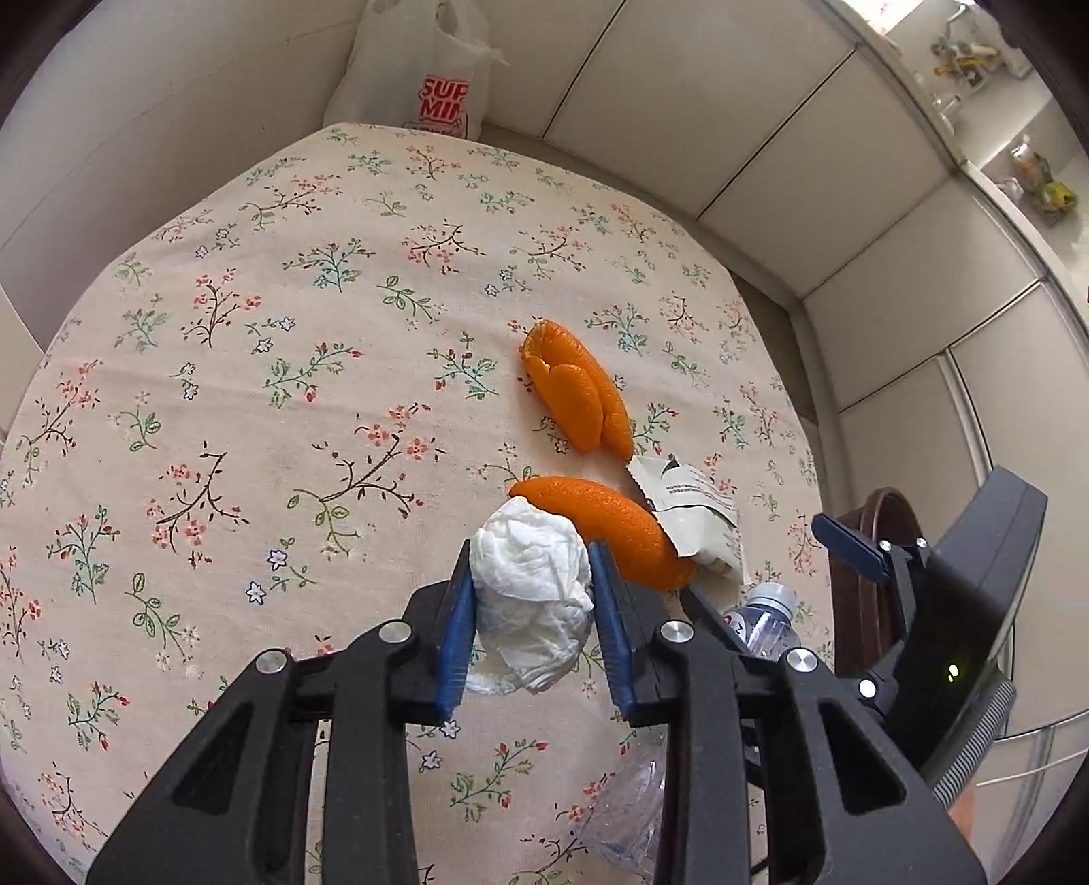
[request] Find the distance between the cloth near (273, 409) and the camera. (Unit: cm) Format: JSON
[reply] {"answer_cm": 17.4}
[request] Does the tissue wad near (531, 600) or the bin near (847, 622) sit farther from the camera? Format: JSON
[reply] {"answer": "bin"}
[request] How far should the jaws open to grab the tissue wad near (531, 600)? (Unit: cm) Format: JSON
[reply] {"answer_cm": 2.8}
